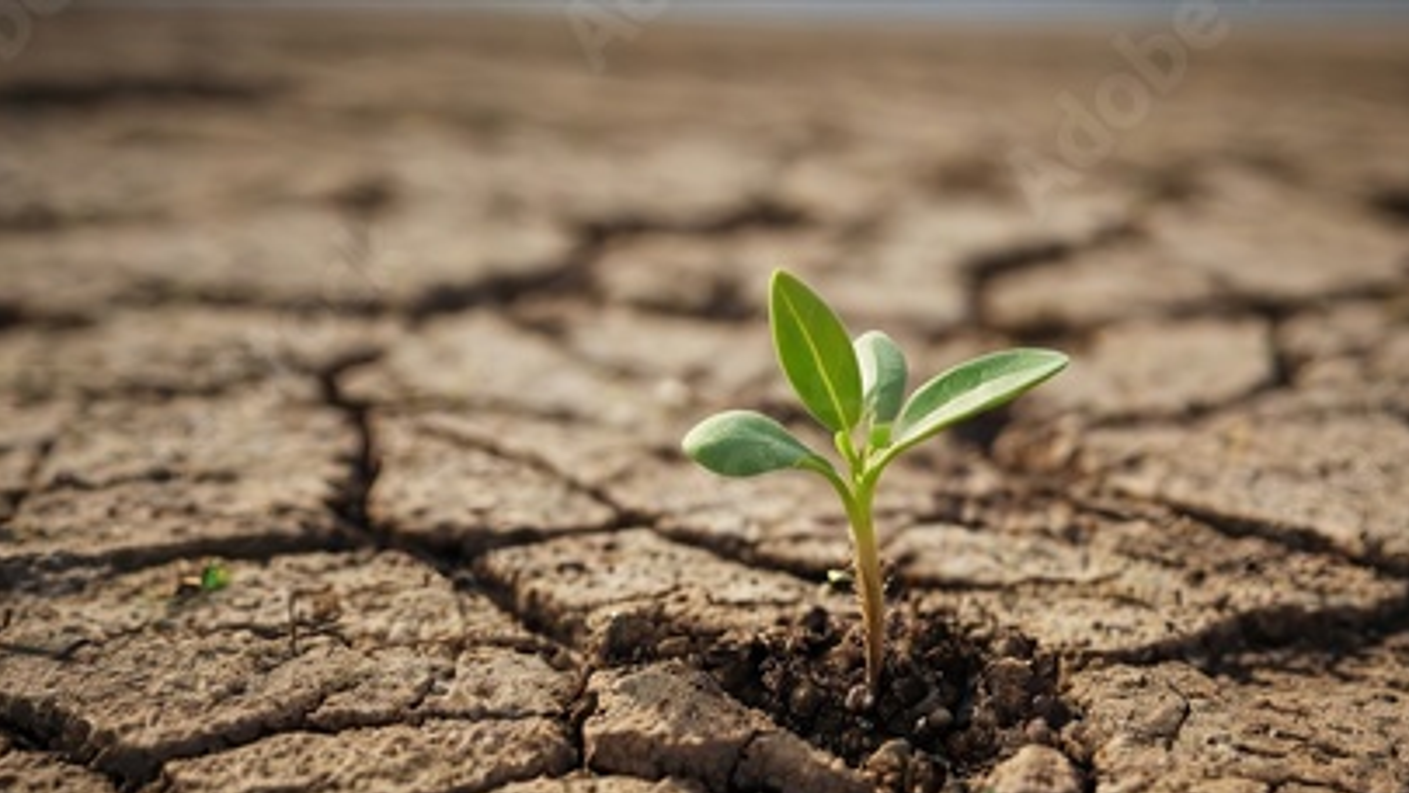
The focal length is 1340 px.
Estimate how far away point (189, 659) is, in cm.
23.5
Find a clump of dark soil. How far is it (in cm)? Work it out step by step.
Location: (916, 693)
Edges: (701, 662), (1062, 704)
Size in pixels = sqrt((1062 - 701)^2 + (704 - 662)^2) = 363 px
Actual size: about 6.2 cm
Distance = focal length * actual size / size in pixels = 1340 * 6.2 / 363 = 22.9 cm
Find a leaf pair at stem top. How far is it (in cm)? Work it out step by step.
Location: (857, 419)
Edges: (721, 474), (1059, 353)
Size in pixels = sqrt((1059 - 721)^2 + (474 - 353)^2) = 359 px
Actual size: about 5.8 cm
Distance = focal length * actual size / size in pixels = 1340 * 5.8 / 359 = 21.6 cm
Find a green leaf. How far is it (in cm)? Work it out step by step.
Location: (972, 391)
Edges: (895, 429), (1059, 353)
Size in pixels = sqrt((1059 - 895)^2 + (429 - 353)^2) = 181 px
Actual size: about 2.9 cm
Distance = focal length * actual size / size in pixels = 1340 * 2.9 / 181 = 21.5 cm
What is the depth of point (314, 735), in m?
0.22
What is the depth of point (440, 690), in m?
0.23
